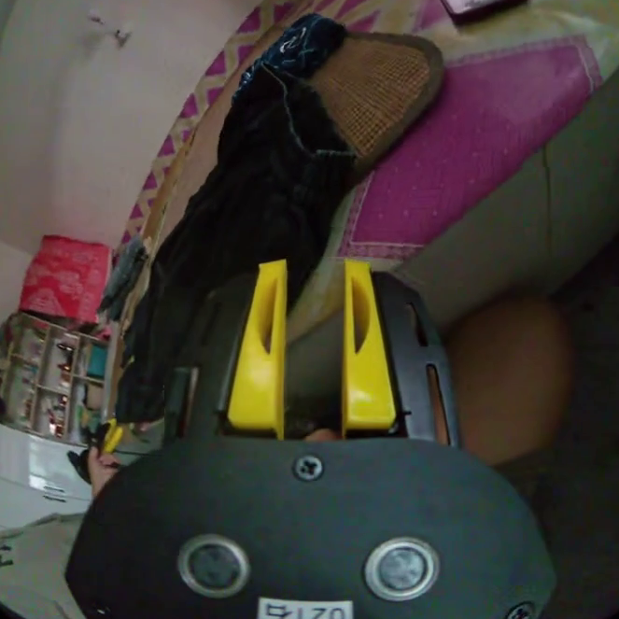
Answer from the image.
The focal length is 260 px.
Is the spot at (514, 165) more remote from the camera than the spot at (467, 166)?
A: Yes
B: No
B
Estimate how far the spot at (104, 261) lies from the spot at (514, 165) in the physical scene.
A: 347.2 centimeters
B: 685.7 centimeters
A
Which is the more faraway one, the spot at (104, 261) or the spot at (90, 151)?
A: the spot at (90, 151)
B: the spot at (104, 261)
B
